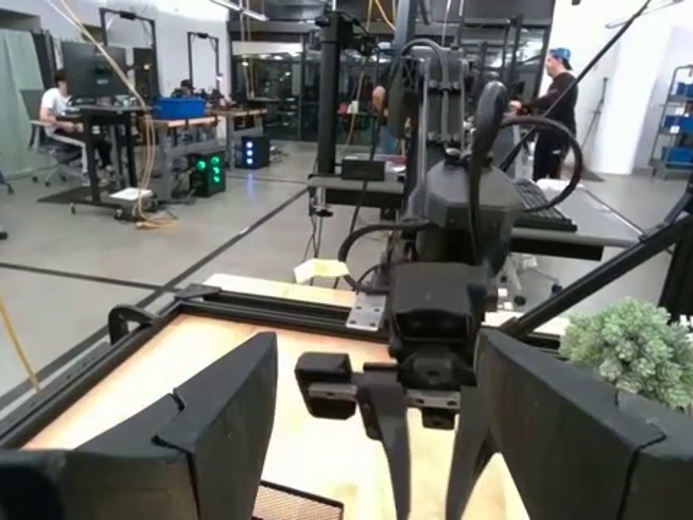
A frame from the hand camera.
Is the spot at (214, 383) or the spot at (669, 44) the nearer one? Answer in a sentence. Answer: Looking at the spot at (214, 383) and the spot at (669, 44), what sits nearer the lens is the spot at (214, 383).
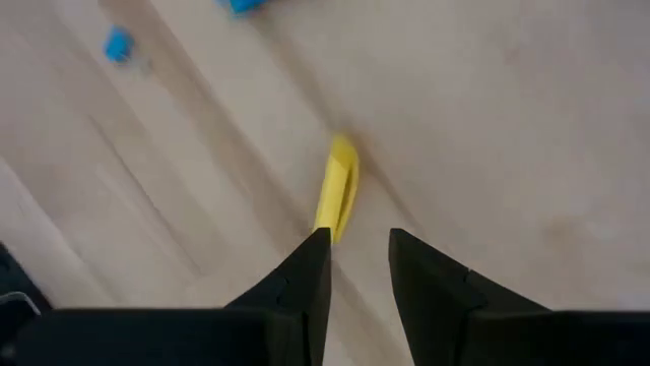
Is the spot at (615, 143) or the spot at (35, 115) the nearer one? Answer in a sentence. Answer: Looking at the spot at (615, 143) and the spot at (35, 115), what sits nearer the lens is the spot at (615, 143).
